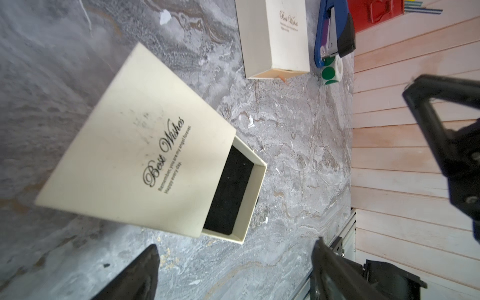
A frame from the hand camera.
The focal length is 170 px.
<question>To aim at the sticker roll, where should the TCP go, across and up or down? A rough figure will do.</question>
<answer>Right 19 cm and up 8 cm.</answer>
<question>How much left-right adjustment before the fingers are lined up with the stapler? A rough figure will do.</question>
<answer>Right 18 cm.</answer>
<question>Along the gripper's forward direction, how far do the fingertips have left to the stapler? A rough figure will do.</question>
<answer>30 cm.</answer>
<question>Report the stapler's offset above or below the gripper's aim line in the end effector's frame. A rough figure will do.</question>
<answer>Up 14 cm.</answer>
